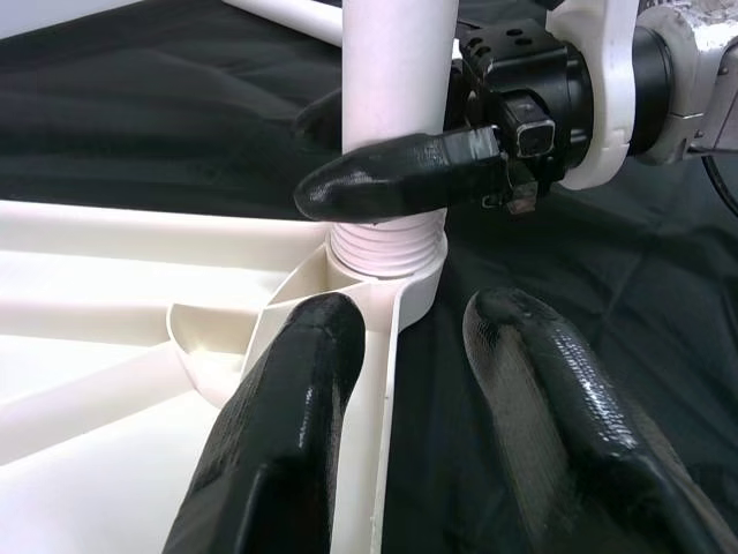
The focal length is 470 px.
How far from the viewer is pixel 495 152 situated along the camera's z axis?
0.486ft

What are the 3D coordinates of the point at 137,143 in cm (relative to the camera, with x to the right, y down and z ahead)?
(-14.8, -8.3, 29.5)

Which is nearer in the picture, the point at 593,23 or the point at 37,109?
the point at 593,23

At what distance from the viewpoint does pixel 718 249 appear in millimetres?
242

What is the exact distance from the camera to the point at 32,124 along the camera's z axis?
0.31 metres

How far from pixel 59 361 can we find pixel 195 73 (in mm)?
251

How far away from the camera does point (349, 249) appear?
0.610 feet

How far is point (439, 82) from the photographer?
0.487 feet

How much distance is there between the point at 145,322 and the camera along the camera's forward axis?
18.8cm

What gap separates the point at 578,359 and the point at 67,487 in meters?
0.18

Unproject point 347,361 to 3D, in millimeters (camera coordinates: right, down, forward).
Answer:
(-4, 15, 82)

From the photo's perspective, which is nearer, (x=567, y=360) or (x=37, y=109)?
(x=567, y=360)

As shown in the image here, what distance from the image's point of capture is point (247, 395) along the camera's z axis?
0.07m

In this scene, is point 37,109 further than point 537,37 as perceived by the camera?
Yes

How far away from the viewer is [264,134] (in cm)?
29.6

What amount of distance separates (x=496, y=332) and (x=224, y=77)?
0.34 m

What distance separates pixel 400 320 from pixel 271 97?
0.21 meters

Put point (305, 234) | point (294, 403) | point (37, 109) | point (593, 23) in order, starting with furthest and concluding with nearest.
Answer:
1. point (37, 109)
2. point (305, 234)
3. point (593, 23)
4. point (294, 403)

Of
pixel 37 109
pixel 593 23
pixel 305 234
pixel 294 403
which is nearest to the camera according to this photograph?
pixel 294 403

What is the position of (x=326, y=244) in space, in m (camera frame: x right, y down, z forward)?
(-0.019, -0.013, 0.198)

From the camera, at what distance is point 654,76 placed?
157 millimetres

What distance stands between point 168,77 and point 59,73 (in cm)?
8.8

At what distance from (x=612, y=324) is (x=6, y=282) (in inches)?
10.93
